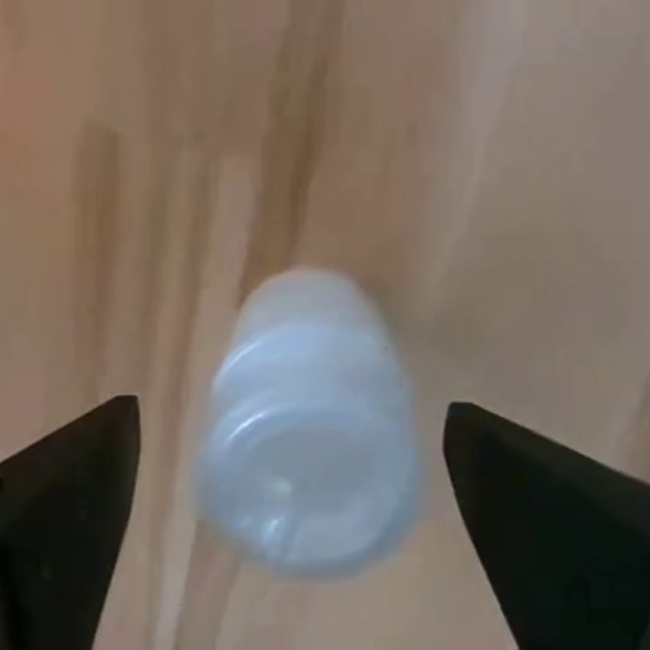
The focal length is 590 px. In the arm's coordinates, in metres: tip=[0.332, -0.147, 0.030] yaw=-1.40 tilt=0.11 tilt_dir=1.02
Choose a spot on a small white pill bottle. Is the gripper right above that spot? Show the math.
Small white pill bottle: at (309, 434)
Where the gripper would land: (302, 431)
Error right in the picture ≈ 0.000 m
Error up in the picture ≈ 0.012 m
Picture right, in the arm's axes = (cos(yaw), sin(yaw)) = (cos(-1.40), sin(-1.40)) = (0.170, -0.985)
Picture up, in the arm's axes = (-sin(yaw), cos(yaw)) = (0.985, 0.170)
Move = error right × picture right + error up × picture up = 0.000 × (0.170, -0.985) + 0.012 × (0.985, 0.170) = (0.012, 0.002) m
New position = tip + move = (0.332, -0.147) + (0.012, 0.002) = (0.344, -0.145) m
Length of the move = √(0.012² + 0.002²) = 0.012 m
Lined up (within 0.02 m)? 0.012 < 0.02, so yes
